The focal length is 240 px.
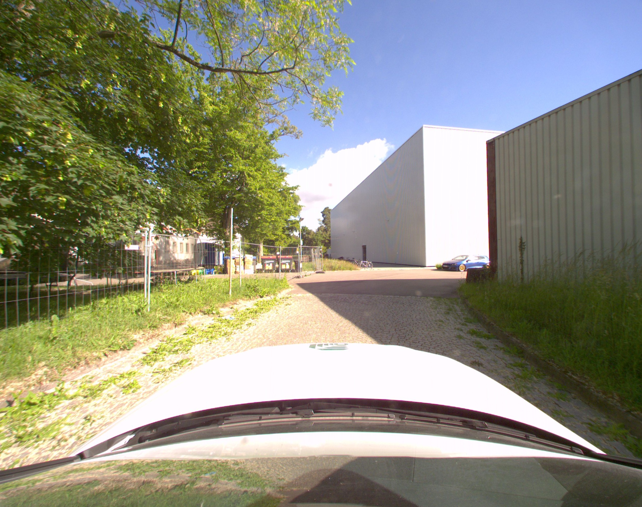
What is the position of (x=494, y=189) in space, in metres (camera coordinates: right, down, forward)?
(6.32, -2.33, 8.96)

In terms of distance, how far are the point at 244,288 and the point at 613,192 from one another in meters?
10.4

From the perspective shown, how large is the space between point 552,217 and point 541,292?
413cm

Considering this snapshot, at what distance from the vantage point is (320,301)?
7579mm

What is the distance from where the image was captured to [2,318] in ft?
15.4

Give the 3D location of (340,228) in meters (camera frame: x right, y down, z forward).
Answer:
(3.77, -5.86, 60.56)

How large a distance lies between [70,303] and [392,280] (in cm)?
1250

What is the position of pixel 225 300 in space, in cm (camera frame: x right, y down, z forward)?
(-292, 139, 697)

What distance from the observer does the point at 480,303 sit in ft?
19.4

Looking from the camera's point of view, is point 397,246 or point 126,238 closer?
point 126,238

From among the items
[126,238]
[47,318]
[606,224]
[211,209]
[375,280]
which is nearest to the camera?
[126,238]

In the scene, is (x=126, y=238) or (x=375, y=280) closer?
(x=126, y=238)

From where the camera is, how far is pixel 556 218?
699 cm

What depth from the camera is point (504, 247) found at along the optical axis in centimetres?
862

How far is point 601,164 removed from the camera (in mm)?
5994

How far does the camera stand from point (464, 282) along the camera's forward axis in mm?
8352

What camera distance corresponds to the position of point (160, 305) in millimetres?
5452

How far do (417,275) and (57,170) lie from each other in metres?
15.8

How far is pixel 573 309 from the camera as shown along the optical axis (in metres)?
3.61

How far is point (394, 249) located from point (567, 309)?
92.5 feet

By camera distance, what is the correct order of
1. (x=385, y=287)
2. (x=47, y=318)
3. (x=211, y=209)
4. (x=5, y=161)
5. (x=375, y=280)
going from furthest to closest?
(x=211, y=209) → (x=375, y=280) → (x=385, y=287) → (x=47, y=318) → (x=5, y=161)

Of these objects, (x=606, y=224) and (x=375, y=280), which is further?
(x=375, y=280)

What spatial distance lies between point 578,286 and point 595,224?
4210 mm
